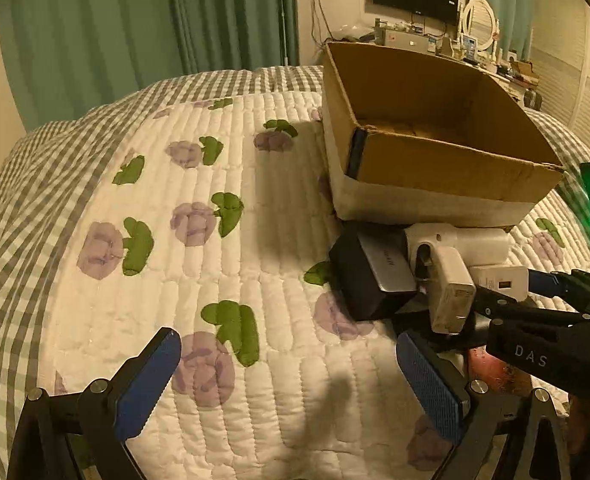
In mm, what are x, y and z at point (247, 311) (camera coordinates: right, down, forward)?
(-30, 45, 158)

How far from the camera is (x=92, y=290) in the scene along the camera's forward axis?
4.88 inches

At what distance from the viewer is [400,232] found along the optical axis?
7.67 inches

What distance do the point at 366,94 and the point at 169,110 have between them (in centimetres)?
26.8

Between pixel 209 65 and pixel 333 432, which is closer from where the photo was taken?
pixel 333 432

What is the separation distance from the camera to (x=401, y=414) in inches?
4.65

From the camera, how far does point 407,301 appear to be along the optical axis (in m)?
0.165

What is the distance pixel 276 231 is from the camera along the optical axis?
0.692 ft

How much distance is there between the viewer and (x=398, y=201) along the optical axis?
178 millimetres

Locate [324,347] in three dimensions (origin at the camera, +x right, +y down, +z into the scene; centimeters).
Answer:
(1.8, 6.3, 14.6)

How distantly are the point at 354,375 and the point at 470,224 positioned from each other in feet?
0.543

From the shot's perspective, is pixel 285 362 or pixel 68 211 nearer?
pixel 285 362

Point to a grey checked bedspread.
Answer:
[7, 202]

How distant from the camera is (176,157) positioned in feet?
0.798

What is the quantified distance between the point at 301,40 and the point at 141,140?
77.73 inches

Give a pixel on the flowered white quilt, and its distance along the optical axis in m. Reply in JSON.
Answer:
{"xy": [212, 262], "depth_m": 0.183}

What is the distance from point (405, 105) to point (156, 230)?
0.322m

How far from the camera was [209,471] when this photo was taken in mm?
97

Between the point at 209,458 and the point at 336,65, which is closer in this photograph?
the point at 209,458
